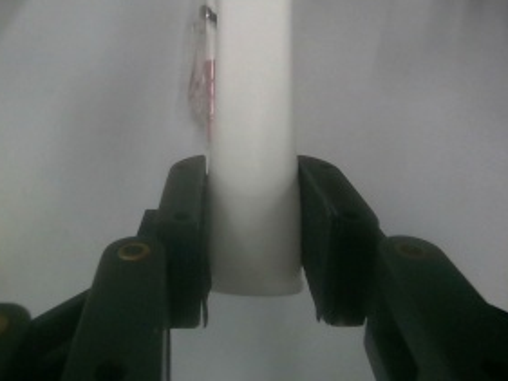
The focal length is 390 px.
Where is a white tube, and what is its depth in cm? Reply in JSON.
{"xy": [254, 179], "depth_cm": 8.2}
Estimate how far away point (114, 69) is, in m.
0.174
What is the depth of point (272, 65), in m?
0.087
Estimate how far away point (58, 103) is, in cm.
16.6
